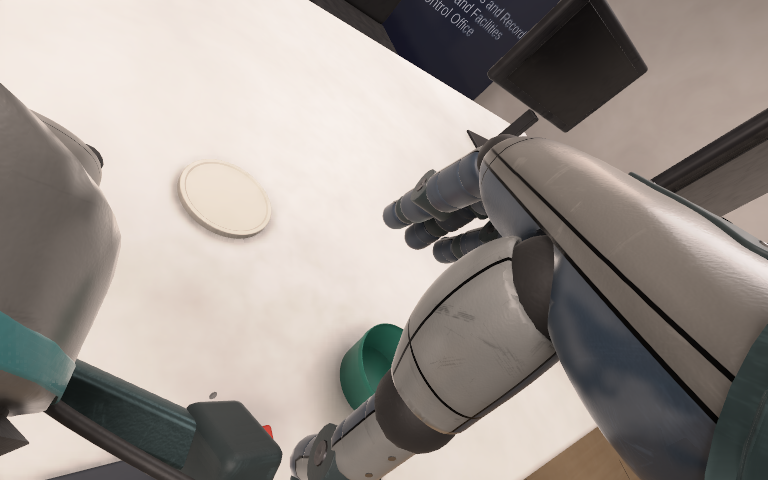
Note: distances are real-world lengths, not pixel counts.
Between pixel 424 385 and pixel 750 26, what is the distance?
340.0 cm

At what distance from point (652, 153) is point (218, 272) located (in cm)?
302.8

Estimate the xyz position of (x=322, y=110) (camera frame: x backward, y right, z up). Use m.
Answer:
(-0.788, -0.118, 0.248)

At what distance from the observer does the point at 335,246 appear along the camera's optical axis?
59.7 cm

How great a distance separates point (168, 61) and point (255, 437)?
62.1cm

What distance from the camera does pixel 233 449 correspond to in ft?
0.319

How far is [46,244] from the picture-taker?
0.126ft

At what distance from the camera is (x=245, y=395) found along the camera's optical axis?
0.394m

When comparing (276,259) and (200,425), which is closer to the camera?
(200,425)

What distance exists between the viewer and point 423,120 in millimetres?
1121

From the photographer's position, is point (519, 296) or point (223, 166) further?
point (223, 166)

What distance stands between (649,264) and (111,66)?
0.619m

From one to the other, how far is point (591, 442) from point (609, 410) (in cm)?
273.4

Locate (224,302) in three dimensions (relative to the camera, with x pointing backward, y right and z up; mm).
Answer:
(-432, -167, -66)

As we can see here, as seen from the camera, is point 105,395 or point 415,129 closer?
point 105,395

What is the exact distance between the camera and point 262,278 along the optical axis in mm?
481

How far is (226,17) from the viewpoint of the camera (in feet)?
2.437

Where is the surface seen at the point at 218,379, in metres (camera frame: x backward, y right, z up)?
(-0.385, -0.155, -0.130)

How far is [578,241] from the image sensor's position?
7.3 cm

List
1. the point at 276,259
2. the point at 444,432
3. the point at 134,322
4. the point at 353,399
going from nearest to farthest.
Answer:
1. the point at 444,432
2. the point at 134,322
3. the point at 353,399
4. the point at 276,259

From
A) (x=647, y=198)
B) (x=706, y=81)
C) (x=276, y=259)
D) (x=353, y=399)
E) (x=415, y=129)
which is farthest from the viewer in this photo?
(x=706, y=81)

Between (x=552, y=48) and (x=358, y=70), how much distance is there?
499mm

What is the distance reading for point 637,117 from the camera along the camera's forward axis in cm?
277.6
